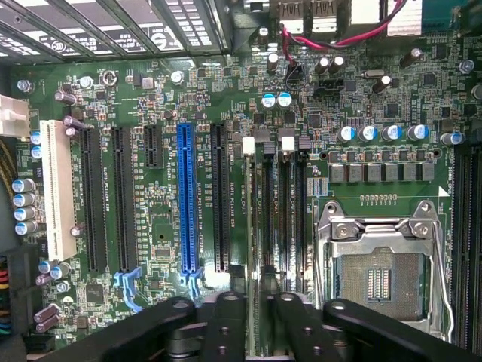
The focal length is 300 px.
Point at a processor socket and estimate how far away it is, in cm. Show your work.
Location: (380, 275)
Edge pixels: (316, 270), (443, 270)
Apparent size = 443 − 316 = 127 px
Real size ≈ 7.4 cm
Distance = focal length × real size ÷ apparent size = 300 × 7.4 ÷ 127 = 17.5 cm
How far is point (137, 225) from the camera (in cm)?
19.1
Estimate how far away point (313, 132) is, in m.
0.180
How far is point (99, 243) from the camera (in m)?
0.191
